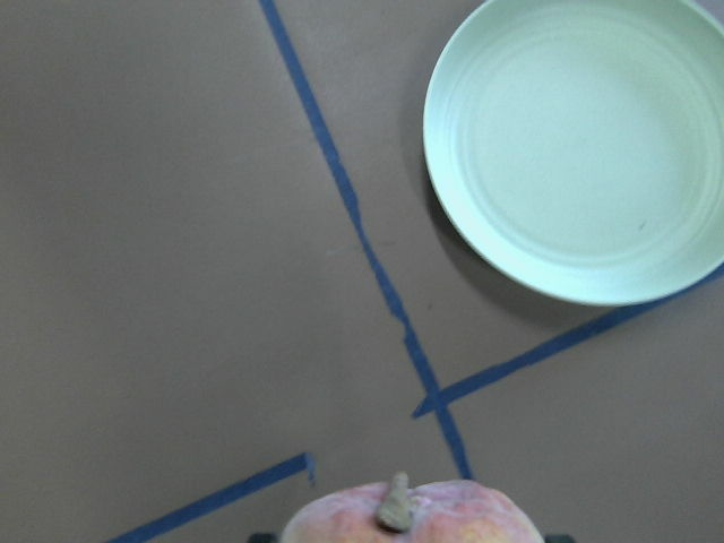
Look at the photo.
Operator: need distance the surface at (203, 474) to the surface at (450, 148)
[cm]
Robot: 27.0 centimetres
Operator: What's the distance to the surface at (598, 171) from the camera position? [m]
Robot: 0.359 metres
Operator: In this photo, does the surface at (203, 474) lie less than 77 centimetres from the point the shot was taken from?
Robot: yep
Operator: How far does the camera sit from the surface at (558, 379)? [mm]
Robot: 342 millimetres
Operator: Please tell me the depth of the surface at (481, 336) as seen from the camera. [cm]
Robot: 34.8 centimetres
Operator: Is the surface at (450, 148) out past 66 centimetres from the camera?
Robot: nope
